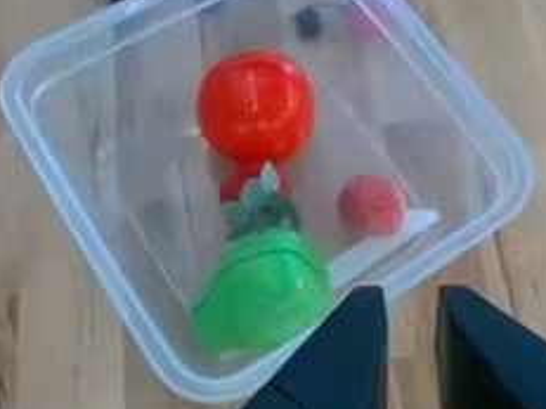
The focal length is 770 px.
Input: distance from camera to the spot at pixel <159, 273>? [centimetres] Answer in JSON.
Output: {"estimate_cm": 35.4}
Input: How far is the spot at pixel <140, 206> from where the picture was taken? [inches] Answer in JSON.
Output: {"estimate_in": 14.4}
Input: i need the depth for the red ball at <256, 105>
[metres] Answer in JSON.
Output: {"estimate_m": 0.339}
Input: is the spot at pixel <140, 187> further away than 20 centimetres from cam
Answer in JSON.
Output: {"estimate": true}
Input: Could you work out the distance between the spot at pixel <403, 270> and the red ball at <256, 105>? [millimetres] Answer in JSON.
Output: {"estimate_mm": 100}
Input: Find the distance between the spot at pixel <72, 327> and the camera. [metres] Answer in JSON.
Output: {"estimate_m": 0.343}
